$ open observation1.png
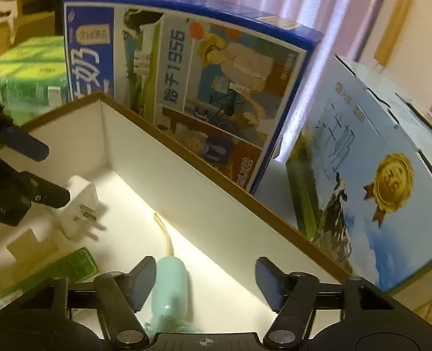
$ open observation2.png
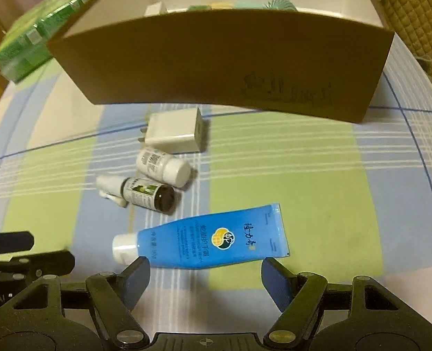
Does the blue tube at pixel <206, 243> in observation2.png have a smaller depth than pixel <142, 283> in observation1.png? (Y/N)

N

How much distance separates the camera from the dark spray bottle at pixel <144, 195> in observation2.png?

8.6 in

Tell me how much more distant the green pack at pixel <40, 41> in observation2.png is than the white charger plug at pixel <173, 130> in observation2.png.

5.7 in

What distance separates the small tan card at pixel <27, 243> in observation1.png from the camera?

8.0 in

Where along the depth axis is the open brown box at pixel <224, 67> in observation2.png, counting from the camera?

8.8 in

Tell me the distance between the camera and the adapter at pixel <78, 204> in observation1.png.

9.6 in

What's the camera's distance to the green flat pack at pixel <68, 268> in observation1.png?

7.0 in

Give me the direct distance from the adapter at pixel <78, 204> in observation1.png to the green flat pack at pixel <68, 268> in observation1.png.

3.3 in

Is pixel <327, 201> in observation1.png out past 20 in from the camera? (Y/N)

N

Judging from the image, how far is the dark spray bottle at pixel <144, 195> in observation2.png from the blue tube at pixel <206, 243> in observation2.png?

2.7 in

